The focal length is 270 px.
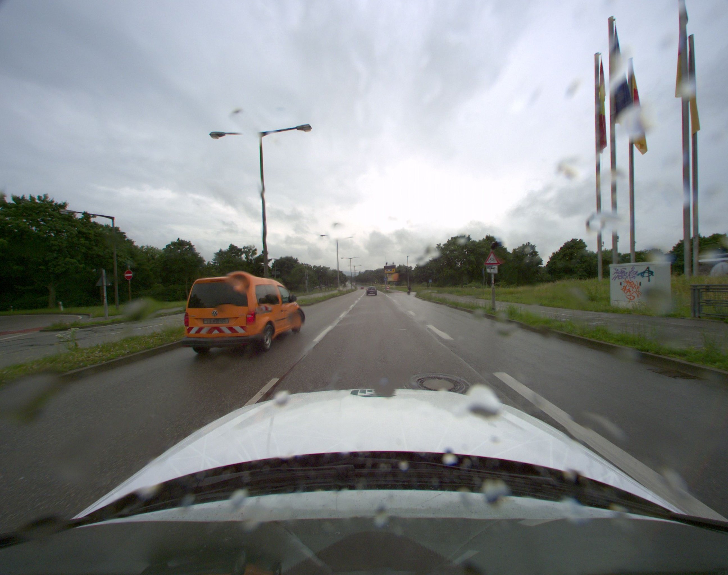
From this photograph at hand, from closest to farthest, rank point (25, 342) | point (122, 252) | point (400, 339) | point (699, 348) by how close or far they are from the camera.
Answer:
point (699, 348)
point (400, 339)
point (25, 342)
point (122, 252)

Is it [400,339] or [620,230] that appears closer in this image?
[400,339]

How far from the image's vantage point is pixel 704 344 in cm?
474

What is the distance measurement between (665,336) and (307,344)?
8433 millimetres

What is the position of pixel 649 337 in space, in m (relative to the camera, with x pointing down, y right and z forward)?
(1.07, 5.83, 5.65)

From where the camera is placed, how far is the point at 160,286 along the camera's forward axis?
53957 mm

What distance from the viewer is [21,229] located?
1209 inches

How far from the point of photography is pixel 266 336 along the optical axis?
6483mm

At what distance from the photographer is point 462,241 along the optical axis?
60953 millimetres

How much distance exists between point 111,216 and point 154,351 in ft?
76.8

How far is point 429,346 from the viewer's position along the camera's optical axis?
666 centimetres

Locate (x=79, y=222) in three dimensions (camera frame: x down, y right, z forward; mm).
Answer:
(-8472, -38990, 36657)

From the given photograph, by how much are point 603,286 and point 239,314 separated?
19255 millimetres

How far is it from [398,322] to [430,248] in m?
53.4

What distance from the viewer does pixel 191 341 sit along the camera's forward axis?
4.92 m

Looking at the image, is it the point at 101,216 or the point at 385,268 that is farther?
the point at 385,268

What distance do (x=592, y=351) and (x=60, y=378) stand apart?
993 cm

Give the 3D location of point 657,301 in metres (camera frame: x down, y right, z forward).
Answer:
(0.62, 11.62, 10.99)

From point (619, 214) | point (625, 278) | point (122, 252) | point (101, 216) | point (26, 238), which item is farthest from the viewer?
point (122, 252)

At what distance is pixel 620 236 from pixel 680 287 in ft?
20.8

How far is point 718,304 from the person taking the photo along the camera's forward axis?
808 centimetres

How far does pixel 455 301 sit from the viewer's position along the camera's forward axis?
19389 millimetres
